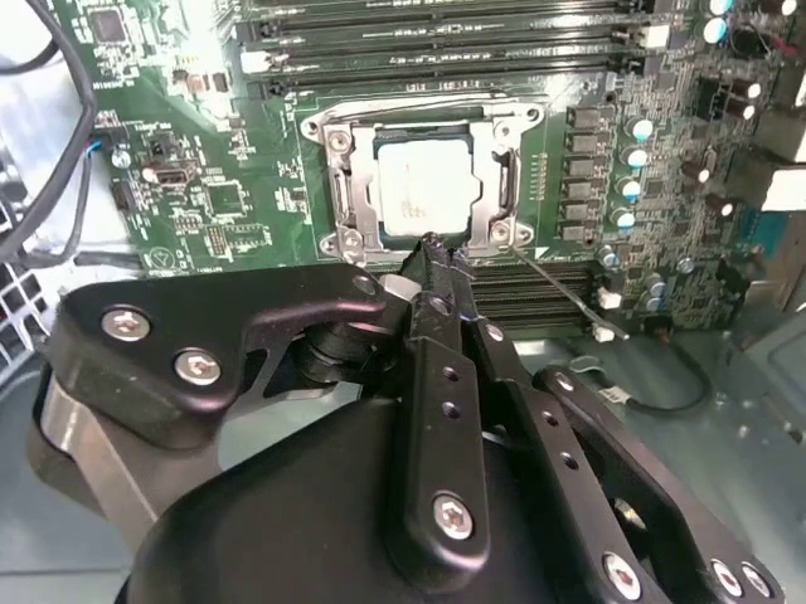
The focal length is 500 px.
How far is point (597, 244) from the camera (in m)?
0.242
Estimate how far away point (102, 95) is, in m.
0.208
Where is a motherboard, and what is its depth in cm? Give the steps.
Position in the image: (586, 135)
Edges: (110, 164), (797, 164)
Span in pixels = 797 - 110 = 687 px
Real span ≈ 28.7 cm
Distance from the camera = focal length · real span / span in pixels = 500 · 28.7 / 687 = 20.9 cm
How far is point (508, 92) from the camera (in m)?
0.205
